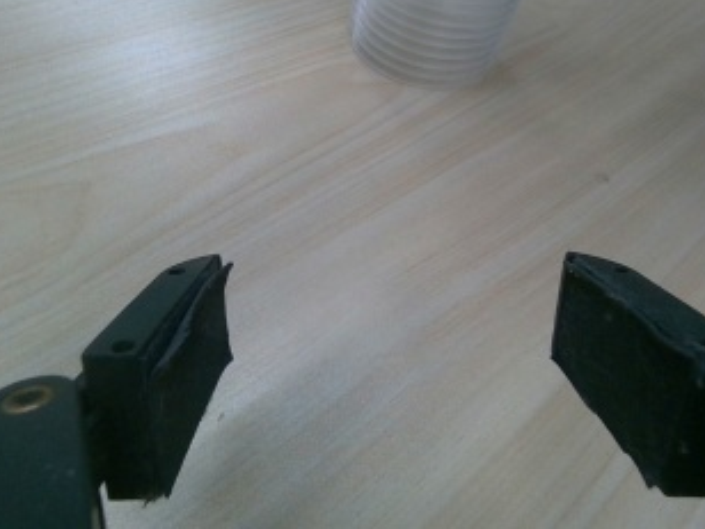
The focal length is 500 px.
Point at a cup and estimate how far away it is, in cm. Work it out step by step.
Location: (429, 24)
Edge pixels: (351, 33), (502, 33)
Apparent size = 502 - 351 = 151 px
Actual size ≈ 6.6 cm
Depth = focal length × actual size / apparent size = 500 × 6.6 / 151 = 21.9 cm
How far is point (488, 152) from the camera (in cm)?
20.5
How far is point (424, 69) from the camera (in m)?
0.21
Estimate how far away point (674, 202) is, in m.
0.20
